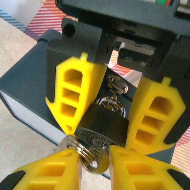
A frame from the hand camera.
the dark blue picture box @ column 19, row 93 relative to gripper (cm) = 6 left / 2 up / 4 forward
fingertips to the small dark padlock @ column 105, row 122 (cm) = 2
